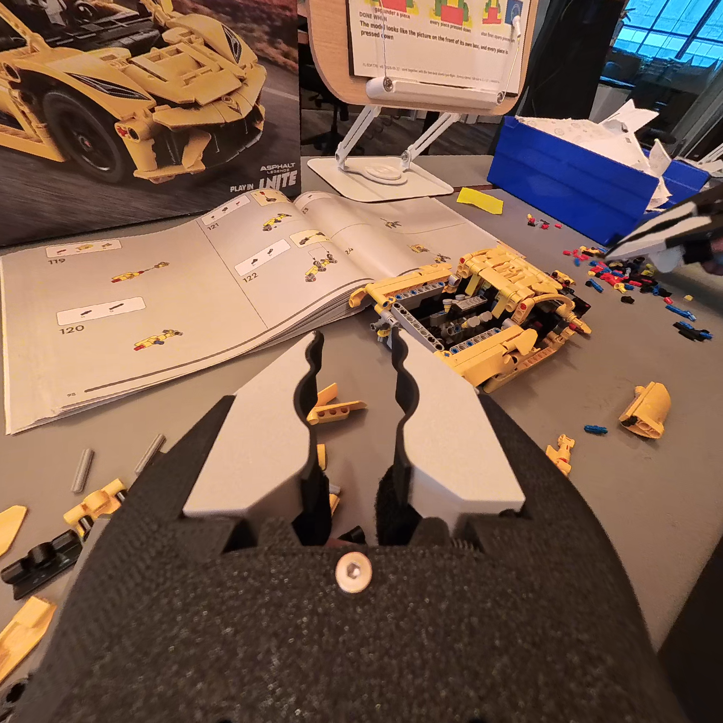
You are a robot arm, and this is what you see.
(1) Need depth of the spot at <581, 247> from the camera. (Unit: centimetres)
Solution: 46.5 centimetres
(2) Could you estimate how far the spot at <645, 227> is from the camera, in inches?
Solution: 16.2 inches
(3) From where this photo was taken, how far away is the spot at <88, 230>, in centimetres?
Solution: 29.2 centimetres
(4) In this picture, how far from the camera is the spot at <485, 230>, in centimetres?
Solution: 45.8 centimetres
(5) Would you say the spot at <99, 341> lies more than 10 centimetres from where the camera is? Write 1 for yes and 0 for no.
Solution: 1
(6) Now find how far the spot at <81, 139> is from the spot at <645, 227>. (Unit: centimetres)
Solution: 64.1 centimetres
